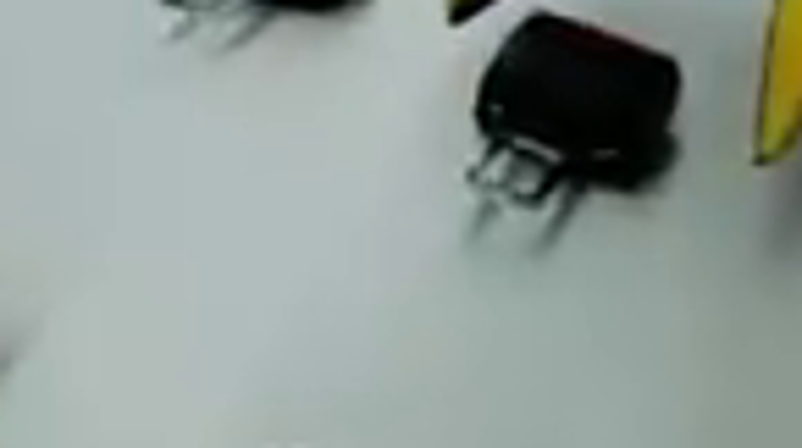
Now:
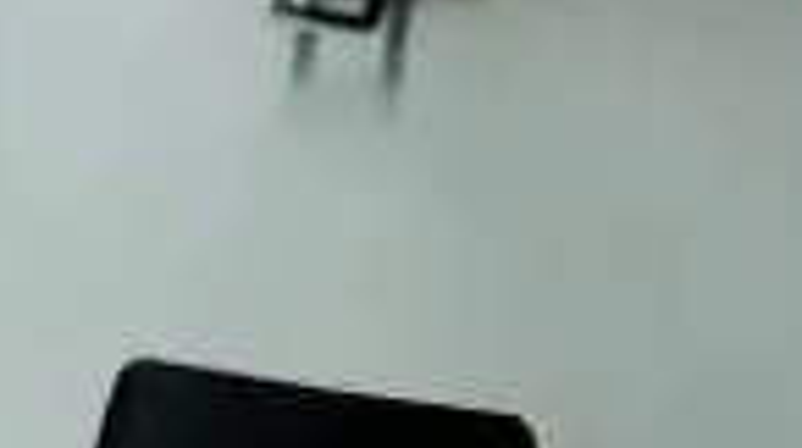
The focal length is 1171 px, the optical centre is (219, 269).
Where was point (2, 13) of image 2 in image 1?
[246, 166]
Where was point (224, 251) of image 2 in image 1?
[377, 391]
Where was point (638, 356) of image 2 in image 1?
out of view
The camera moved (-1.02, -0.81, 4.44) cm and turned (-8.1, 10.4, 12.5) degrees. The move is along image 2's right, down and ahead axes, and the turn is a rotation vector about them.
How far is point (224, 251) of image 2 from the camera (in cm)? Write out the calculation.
Match in image 1: (377, 391)
Lens distortion: small
Without the rotation = (377, 391) rotated by (8.1, -10.4, -12.5) degrees = (169, 212)
Shift in x = 169 − 224 = -55 px
Pixels from centre = 169 − 219 = -50 px
Depth = (focal length × move right − pixels from centre × move ahead) ÷ shift = (1171 × (-1.02) − (-50) × 4.44) ÷ (-55) = (-1194.42 − (-222)) ÷ (-55) = -972.42 ÷ (-55) = 17.7 cm
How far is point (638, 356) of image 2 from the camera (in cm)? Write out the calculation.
Match in image 1: out of view, so can't triangulate
Depth ≈ 17.1 cm
